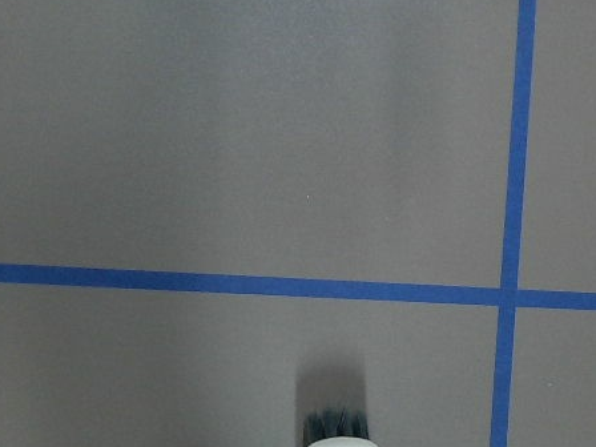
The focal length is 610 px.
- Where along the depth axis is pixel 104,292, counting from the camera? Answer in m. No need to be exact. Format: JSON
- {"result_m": 0.33}
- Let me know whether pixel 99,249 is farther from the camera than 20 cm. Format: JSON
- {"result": true}
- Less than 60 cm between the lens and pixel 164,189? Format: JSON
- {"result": true}
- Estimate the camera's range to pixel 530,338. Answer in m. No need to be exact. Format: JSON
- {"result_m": 0.34}
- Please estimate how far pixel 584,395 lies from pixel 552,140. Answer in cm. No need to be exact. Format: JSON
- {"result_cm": 15}
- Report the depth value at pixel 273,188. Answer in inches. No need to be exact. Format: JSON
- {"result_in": 13}
